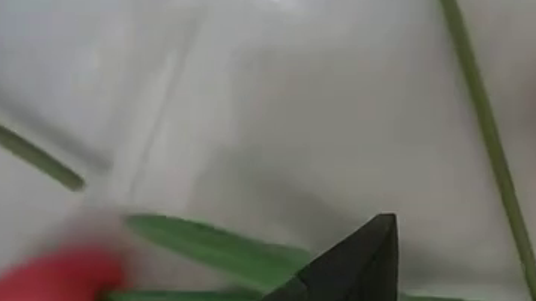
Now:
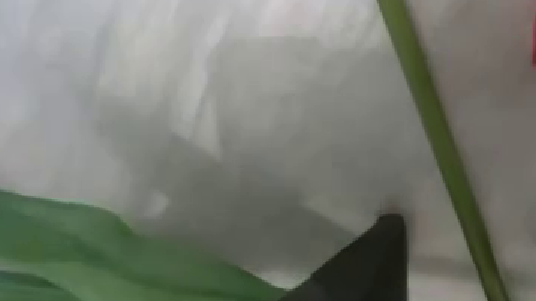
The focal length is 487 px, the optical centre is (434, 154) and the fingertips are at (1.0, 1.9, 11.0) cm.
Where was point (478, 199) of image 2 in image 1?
[525, 230]
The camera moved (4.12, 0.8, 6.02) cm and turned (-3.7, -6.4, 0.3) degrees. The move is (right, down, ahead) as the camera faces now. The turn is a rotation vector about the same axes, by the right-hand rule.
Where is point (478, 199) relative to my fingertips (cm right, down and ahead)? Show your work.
Match in image 1: (525, 230)
Lens distortion: small
Without the rotation = (525, 230) rotated by (3.7, 6.4, -0.3) degrees = (582, 199)
Shift in x = 582 − 478 = 104 px
Pixels from centre = 582 − 434 = 148 px
Depth = (focal length × move right − pixels from centre × move ahead) ÷ shift = (487 × 4.12 − 148 × 6.02) ÷ 104 = (2006.44 − 890.96) ÷ 104 = 1115.48 ÷ 104 = 10.7 cm
Right of the camera = (x − centre x) × depth ÷ focal length = (478 − 434) × 10.7 ÷ 487 = 1.0 cm
Down from the camera = (y − centre y) × depth ÷ focal length = (199 − 154) × 10.7 ÷ 487 = 1.0 cm
Offset = (right, down, depth) − fingertips = (1.0, 1.0, 10.7) − (1.0, 1.9, 11.0) = (0.0, -0.9, -0.3) cm
If I closed now, would that point be between the fingertips? yes
